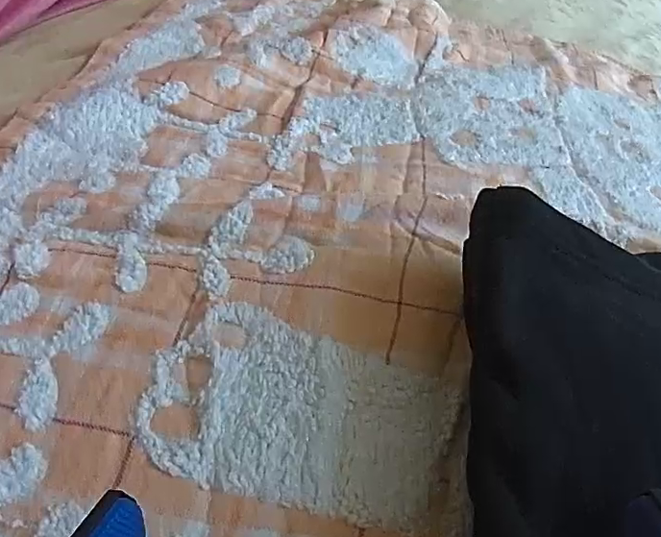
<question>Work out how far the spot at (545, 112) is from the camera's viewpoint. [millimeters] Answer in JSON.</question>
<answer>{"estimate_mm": 400}</answer>
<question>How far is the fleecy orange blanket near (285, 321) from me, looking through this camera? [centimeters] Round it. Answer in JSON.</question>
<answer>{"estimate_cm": 22}</answer>
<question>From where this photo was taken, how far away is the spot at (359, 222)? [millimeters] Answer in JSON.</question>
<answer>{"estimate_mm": 266}</answer>
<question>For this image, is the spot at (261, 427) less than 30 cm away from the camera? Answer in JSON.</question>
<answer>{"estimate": true}</answer>
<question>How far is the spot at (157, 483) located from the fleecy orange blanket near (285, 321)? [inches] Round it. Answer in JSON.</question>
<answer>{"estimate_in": 3}</answer>
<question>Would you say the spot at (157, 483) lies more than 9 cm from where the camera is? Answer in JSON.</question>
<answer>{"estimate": true}</answer>
